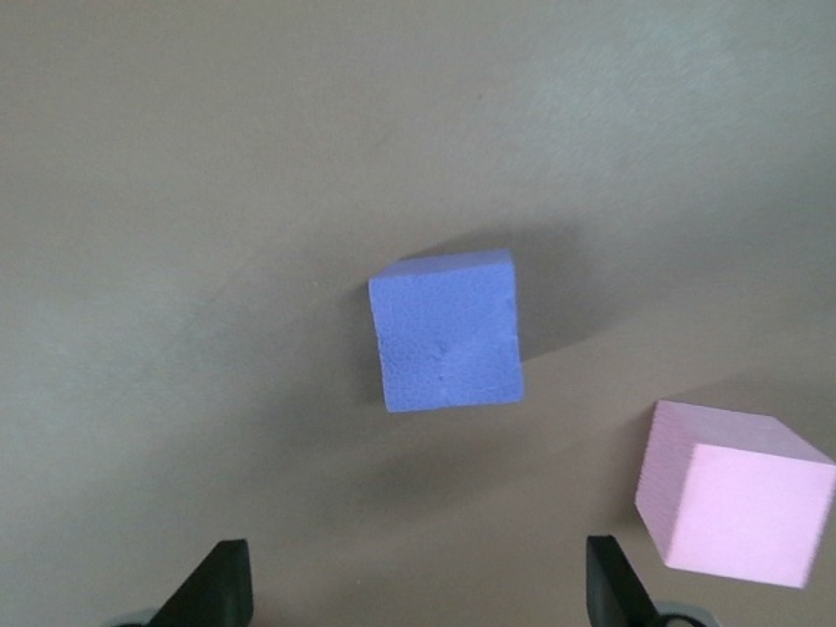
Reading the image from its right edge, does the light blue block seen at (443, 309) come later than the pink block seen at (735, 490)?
Yes.
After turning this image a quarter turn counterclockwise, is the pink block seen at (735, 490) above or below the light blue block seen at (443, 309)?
Above.
